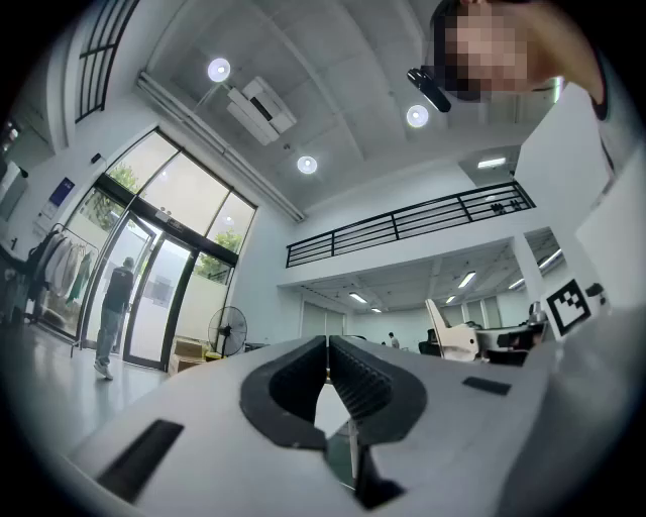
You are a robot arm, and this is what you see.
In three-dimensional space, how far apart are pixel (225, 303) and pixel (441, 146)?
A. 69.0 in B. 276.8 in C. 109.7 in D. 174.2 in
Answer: B.
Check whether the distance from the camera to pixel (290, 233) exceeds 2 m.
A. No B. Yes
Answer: B.
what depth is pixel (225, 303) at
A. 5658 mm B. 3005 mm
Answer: B.
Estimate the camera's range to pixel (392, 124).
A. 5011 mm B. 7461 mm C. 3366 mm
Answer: C.
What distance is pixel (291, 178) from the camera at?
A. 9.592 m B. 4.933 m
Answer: B.
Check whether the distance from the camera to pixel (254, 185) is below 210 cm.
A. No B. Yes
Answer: A.
